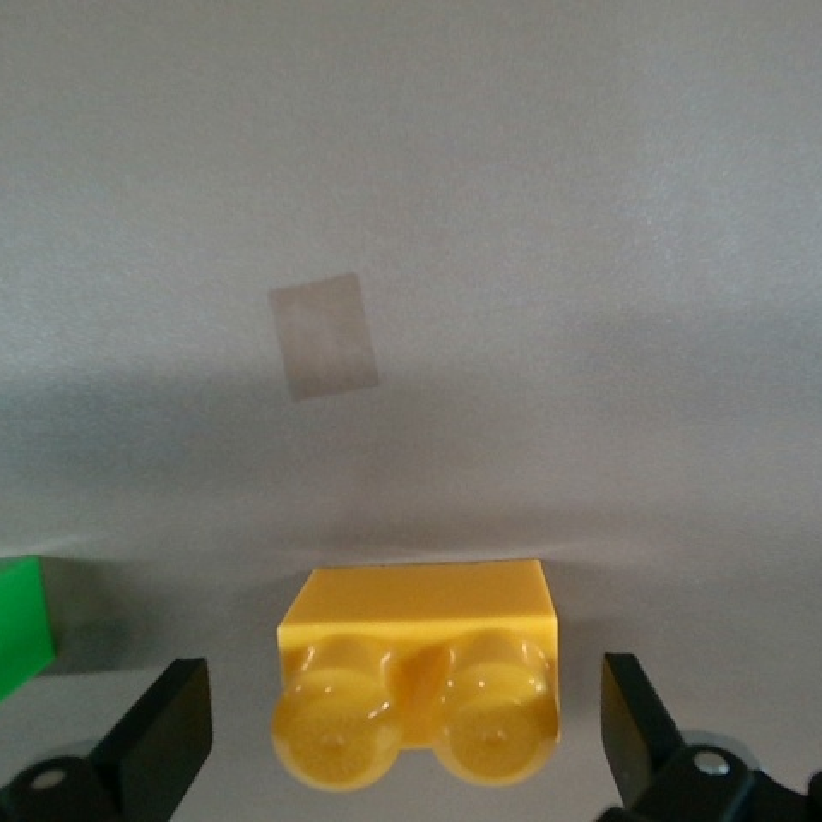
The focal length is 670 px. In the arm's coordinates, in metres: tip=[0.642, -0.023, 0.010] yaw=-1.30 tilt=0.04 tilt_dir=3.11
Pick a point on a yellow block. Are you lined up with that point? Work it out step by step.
Yellow block: pixel (435, 658)
Going straight down, the gripper lands at: (408, 669)
Offset right in the picture ≈ 0.007 m
Offset up in the picture ≈ 0.011 m
Picture right, in the arm's axes = (cos(yaw), sin(yaw)) = (cos(-1.30), sin(-1.30)) = (0.267, -0.964)
Picture up, in the arm's axes = (-sin(yaw), cos(yaw)) = (0.964, 0.267)
Move = offset right × picture right + offset up × picture up = 0.007 × (0.267, -0.964) + 0.011 × (0.964, 0.267) = (0.012, -0.004) m
New position = tip + move = (0.642, -0.023) + (0.012, -0.004) = (0.654, -0.027) m
Distance to move = √(0.012² + (-0.004)²) = 0.013 m
Lined up (within 0.02 m)? 0.013 < 0.02, so yes
